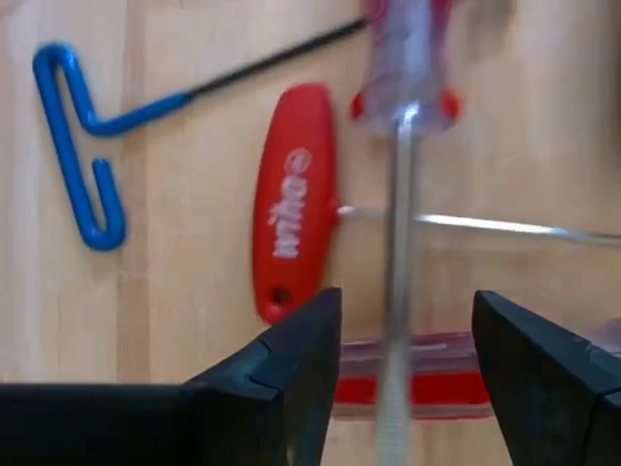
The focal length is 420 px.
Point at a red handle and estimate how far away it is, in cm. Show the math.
Position in the image: (295, 201)
Edge pixels: (255, 201), (338, 206)
Apparent size = √((338 − 255)² + (206 − 201)²) = 83 px
Actual size ≈ 2.5 cm
Distance from the camera = focal length × actual size ÷ apparent size = 420 × 2.5 ÷ 83 = 12.7 cm
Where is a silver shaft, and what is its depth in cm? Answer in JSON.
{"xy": [393, 394], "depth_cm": 12.1}
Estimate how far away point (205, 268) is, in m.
0.144
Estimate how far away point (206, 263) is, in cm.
14.4
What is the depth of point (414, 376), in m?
0.123
